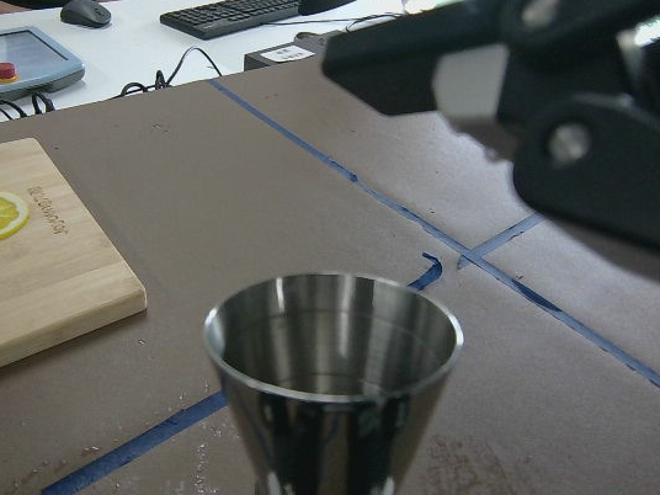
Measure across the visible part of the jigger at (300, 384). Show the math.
Actual size ~ 4.1 cm
Edges: (221, 384), (445, 384)
Size in the image = 445 - 221 = 224 px
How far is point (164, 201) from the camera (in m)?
0.485
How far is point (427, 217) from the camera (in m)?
0.495
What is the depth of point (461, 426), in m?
0.323
